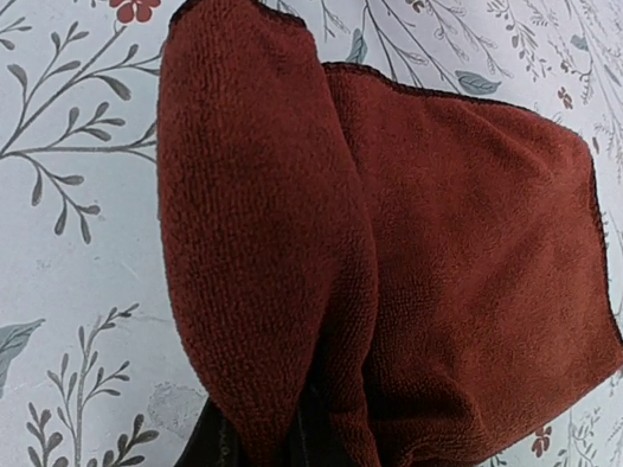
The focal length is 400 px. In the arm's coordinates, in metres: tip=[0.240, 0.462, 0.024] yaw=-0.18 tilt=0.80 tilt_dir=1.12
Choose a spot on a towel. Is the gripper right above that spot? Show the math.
Towel: at (310, 255)
Where the gripper would land: (264, 387)
Gap right in the picture ≈ 0.005 m
Gap up in the picture ≈ 0.031 m
Picture right, in the arm's axes = (cos(yaw), sin(yaw)) = (cos(-0.18), sin(-0.18)) = (0.984, -0.179)
Picture up, in the arm's axes = (-sin(yaw), cos(yaw)) = (0.179, 0.984)
Move = gap right × picture right + gap up × picture up = 0.005 × (0.984, -0.179) + 0.031 × (0.179, 0.984) = (0.010, 0.030) m
Goal = tip + move = (0.240, 0.462) + (0.010, 0.030) = (0.250, 0.492) m
Distance to move = √(0.010² + 0.030²) = 0.032 m
Lined up (within 0.02 m)? 0.032 ≥ 0.02, so no
